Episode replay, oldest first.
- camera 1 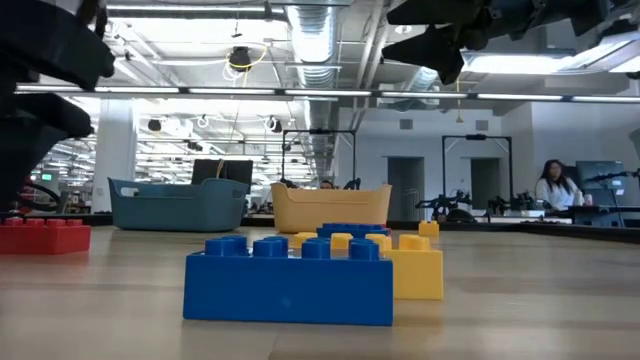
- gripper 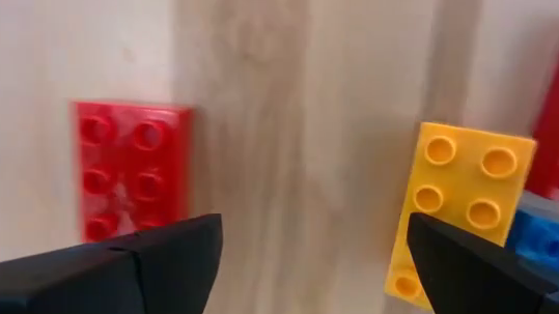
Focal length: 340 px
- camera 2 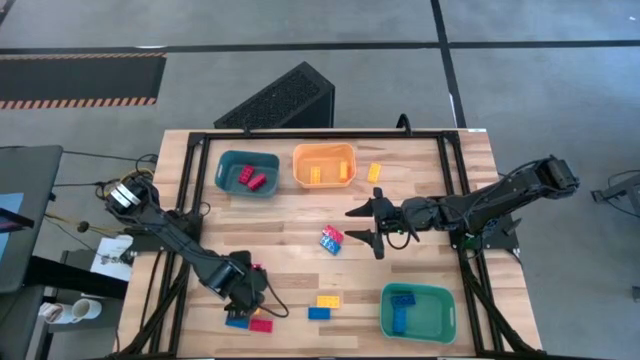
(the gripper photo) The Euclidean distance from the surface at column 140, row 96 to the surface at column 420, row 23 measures 9.9 cm.
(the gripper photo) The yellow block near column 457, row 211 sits 10.7 cm from the camera.
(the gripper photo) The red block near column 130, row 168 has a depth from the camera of 10.3 cm.
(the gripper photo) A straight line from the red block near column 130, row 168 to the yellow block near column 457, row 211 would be 10.4 cm long.
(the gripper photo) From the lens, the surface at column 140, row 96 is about 11.7 cm away.
